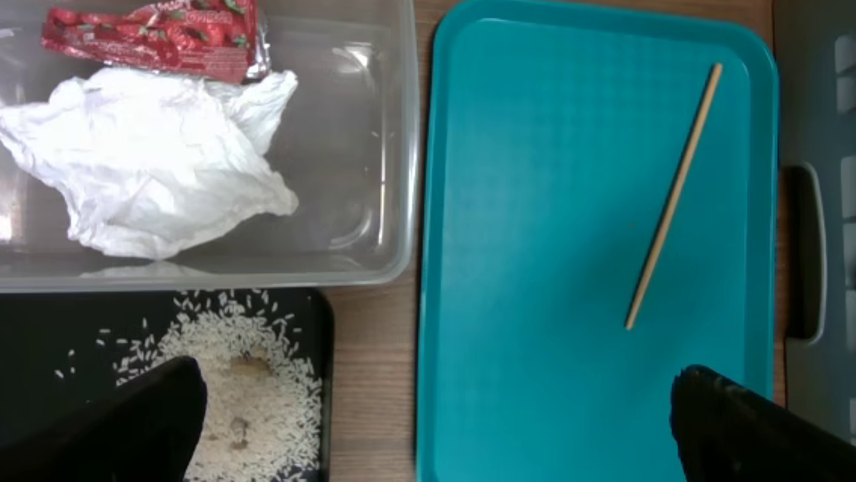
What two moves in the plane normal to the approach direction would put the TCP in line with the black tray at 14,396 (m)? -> Left 0.292 m / down 0.188 m.
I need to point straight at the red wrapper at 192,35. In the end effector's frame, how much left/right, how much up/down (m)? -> Left 0.163 m / up 0.035 m.
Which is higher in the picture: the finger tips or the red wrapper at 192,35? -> The red wrapper at 192,35.
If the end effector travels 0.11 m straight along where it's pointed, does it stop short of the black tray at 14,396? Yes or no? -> Yes.
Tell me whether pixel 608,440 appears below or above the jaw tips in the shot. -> Below.
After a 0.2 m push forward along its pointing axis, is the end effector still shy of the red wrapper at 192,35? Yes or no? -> Yes.
